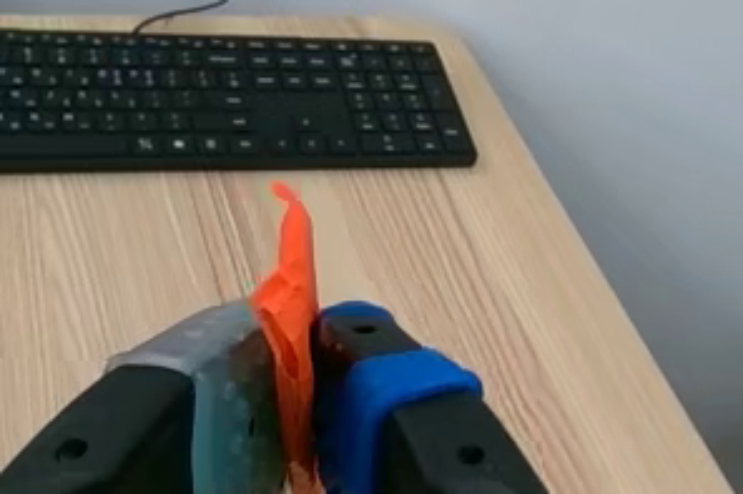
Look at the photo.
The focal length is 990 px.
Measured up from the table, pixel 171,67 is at 16 mm.
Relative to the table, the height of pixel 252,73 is 16 mm.
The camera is 398 mm above the table.
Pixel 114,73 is 16 mm above the table.
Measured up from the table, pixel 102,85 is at 16 mm.
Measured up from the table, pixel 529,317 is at 0 mm.
